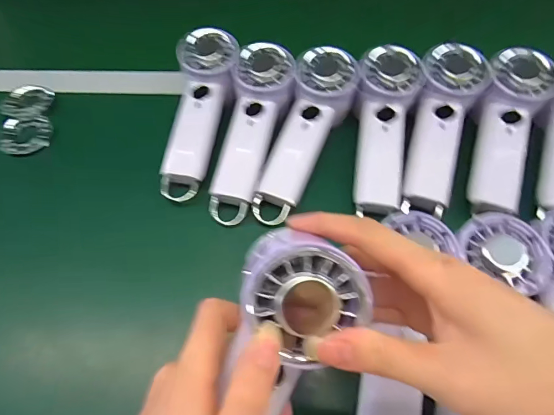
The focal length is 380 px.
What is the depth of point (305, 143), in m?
0.367
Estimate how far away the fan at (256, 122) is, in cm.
38.9
